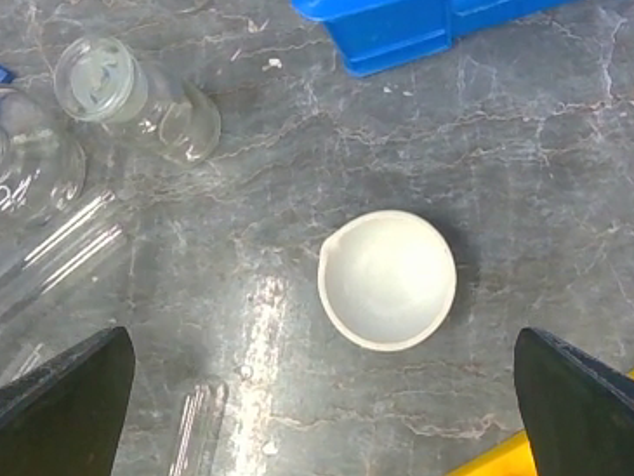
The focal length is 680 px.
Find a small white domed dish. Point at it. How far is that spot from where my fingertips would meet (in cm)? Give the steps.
Where the fingertips would meet: pixel (321, 343), depth: about 14.9 cm
Small white domed dish: pixel (386, 264), depth: about 32.8 cm
Forward = object depth - fingertip depth = 32.8 - 14.9 = 17.9 cm
Right of the fingertips: about 2.9 cm
Down from the fingertips: about -1.3 cm
Straight-line distance = sqrt(forward^2 + right^2 + down^2) = sqrt(17.9^2 + 2.9^2 + (-1.3)^2) = 18.2 cm
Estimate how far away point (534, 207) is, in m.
0.33
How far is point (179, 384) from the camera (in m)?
0.36
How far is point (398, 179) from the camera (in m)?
0.34
